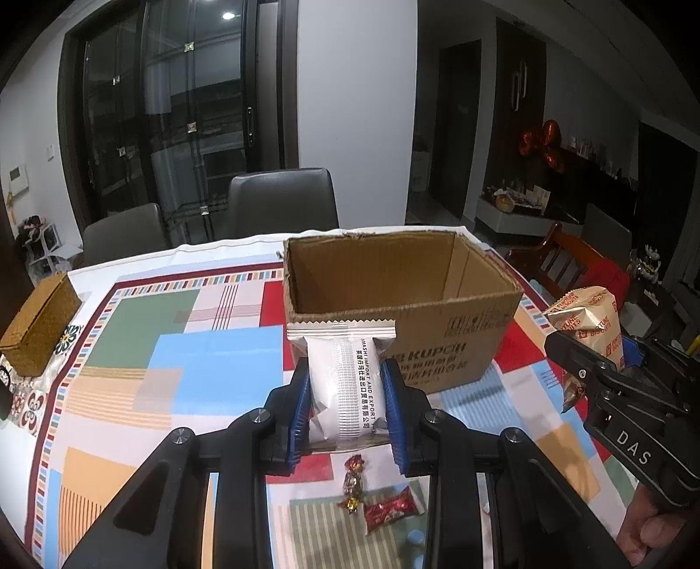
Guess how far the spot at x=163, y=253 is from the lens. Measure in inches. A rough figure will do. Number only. 24
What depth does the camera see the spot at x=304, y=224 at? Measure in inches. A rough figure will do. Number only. 35
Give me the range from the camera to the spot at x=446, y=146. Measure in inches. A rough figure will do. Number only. 109
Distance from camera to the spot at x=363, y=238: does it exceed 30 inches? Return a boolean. False
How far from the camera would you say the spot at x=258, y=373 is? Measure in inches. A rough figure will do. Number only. 13
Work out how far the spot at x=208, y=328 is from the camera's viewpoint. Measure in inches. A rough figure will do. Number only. 15
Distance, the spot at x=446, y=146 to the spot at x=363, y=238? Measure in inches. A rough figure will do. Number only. 129
